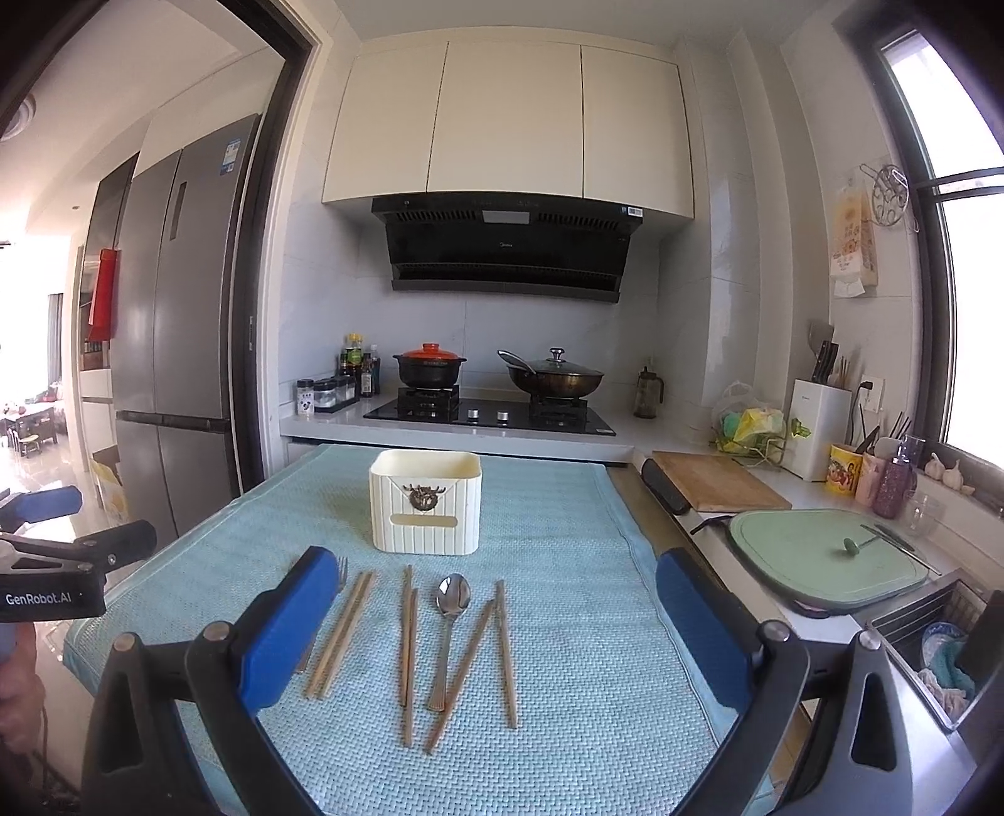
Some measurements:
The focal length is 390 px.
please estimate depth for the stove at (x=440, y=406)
~123.5 cm
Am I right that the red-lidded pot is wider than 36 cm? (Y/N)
N
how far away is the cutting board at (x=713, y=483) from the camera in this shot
~65.7 cm
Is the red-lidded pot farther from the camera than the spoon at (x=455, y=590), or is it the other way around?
the red-lidded pot
